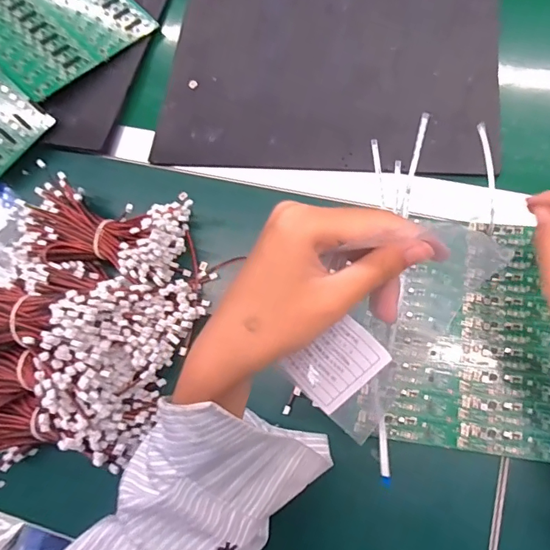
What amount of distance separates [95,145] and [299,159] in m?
0.227

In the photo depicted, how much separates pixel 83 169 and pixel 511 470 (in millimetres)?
495

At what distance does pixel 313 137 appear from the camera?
1.537 feet

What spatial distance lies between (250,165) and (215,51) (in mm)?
156

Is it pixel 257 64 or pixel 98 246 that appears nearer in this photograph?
pixel 98 246

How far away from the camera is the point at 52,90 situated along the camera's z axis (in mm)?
529

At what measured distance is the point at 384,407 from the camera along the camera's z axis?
0.380 metres

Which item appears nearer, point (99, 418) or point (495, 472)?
point (495, 472)

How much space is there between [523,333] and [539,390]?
47 millimetres

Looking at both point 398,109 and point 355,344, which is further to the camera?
point 398,109

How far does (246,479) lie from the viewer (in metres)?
0.299

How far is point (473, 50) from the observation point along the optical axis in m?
0.450

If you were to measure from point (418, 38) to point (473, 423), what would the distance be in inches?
15.63

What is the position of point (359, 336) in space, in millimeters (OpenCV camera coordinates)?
(48, 34, 248)

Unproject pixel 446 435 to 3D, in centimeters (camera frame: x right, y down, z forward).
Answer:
(14.2, 13.2, 36.4)

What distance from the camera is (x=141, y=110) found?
556mm

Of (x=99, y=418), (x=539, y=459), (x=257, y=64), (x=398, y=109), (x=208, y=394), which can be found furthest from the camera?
(x=257, y=64)

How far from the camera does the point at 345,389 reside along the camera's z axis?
10.30 inches

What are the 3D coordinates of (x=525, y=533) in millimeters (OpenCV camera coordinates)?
(195, 200, 339)

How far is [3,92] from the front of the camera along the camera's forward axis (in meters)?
0.524

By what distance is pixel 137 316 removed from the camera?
417 mm

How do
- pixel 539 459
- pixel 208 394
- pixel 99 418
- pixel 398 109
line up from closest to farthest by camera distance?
pixel 208 394 < pixel 539 459 < pixel 99 418 < pixel 398 109

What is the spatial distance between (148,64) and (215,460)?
1.526ft
